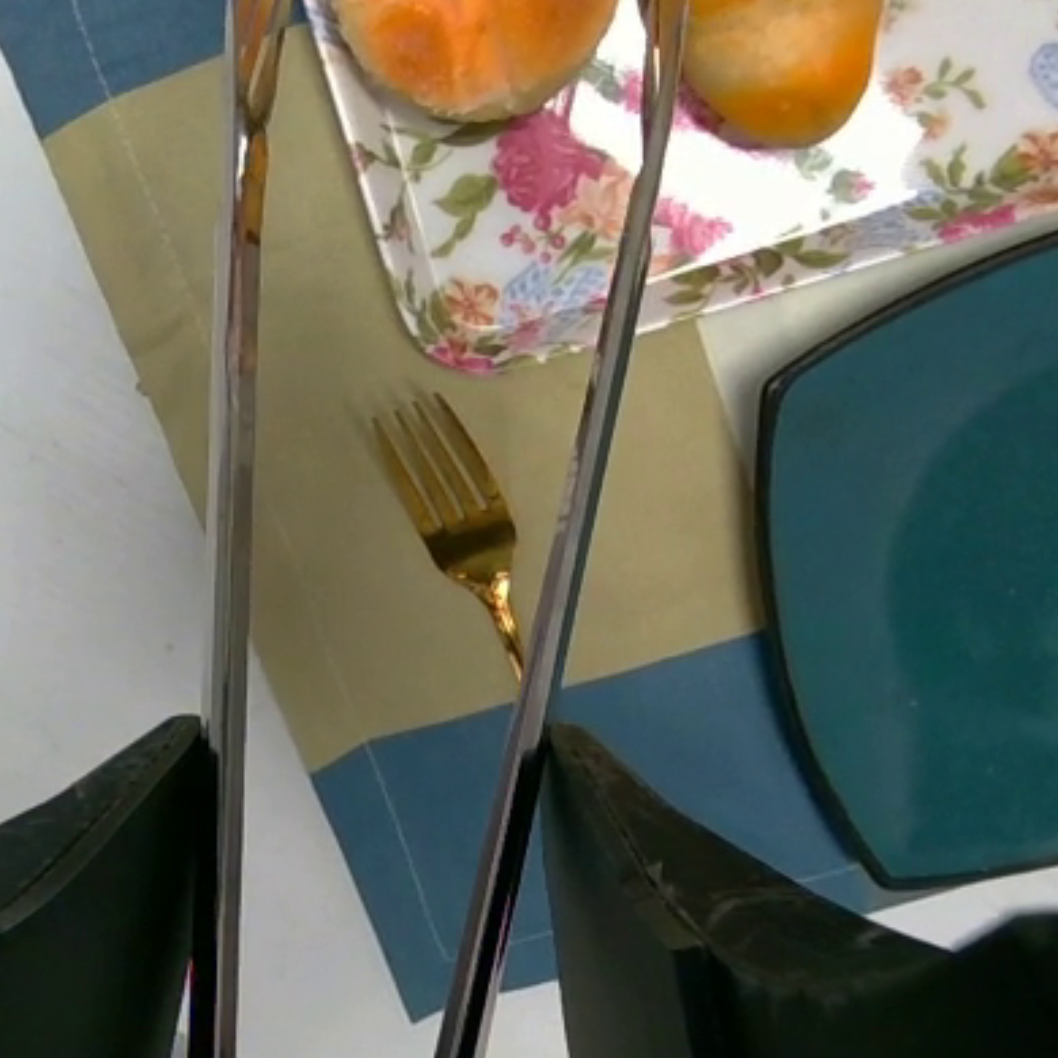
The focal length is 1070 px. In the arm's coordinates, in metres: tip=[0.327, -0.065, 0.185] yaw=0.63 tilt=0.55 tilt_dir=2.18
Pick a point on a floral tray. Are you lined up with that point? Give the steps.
Floral tray: at (543, 207)
Where the gripper would land: (392, 491)
Error right in the image ≈ 0.040 m
Error up in the image ≈ 0.077 m
Image right, in the arm's axes = (cos(yaw), sin(yaw)) = (cos(0.63), sin(0.63)) = (0.808, 0.589)
Image up, in the arm's axes = (-sin(yaw), cos(yaw)) = (-0.589, 0.808)
Move = error right · image right + error up · image up = 0.040 · (0.808, 0.589) + 0.077 · (-0.589, 0.808) = (-0.013, 0.086) m
Target = tip + move = (0.327, -0.065) + (-0.013, 0.086) = (0.314, 0.021) m
Distance to move = √((-0.013)² + 0.086²) = 0.087 m
Lined up (within 0.02 m)? 0.087 ≥ 0.02, so no
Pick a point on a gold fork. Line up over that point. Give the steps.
Gold fork: at (462, 519)
Where the gripper would land: (392, 491)
Error right in the image ≈ 0.021 m
Error up in the image ≈ -0.008 m
Image right, in the arm's axes = (cos(yaw), sin(yaw)) = (cos(0.63), sin(0.63)) = (0.808, 0.589)
Image up, in the arm's axes = (-sin(yaw), cos(yaw)) = (-0.589, 0.808)
Move = error right · image right + error up · image up = 0.021 · (0.808, 0.589) + (-0.008) · (-0.589, 0.808) = (0.022, 0.006) m
Target = tip + move = (0.327, -0.065) + (0.022, 0.006) = (0.349, -0.059) m
Distance to move = √(0.022² + 0.006²) = 0.023 m
Lined up before moving (within 0.02 m)? 0.023 ≥ 0.02, so no
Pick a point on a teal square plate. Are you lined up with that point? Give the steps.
Teal square plate: at (1032, 560)
Where the gripper would land: (392, 491)
Error right in the image ≈ 0.180 m
Error up in the image ≈ -0.015 m
Image right, in the arm's axes = (cos(yaw), sin(yaw)) = (cos(0.63), sin(0.63)) = (0.808, 0.589)
Image up, in the arm's axes = (-sin(yaw), cos(yaw)) = (-0.589, 0.808)
Move = error right · image right + error up · image up = 0.180 · (0.808, 0.589) + (-0.015) · (-0.589, 0.808) = (0.154, 0.094) m
Target = tip + move = (0.327, -0.065) + (0.154, 0.094) = (0.481, 0.029) m
Distance to move = √(0.154² + 0.094²) = 0.180 m
Lined up (within 0.02 m)? 0.180 ≥ 0.02, so no
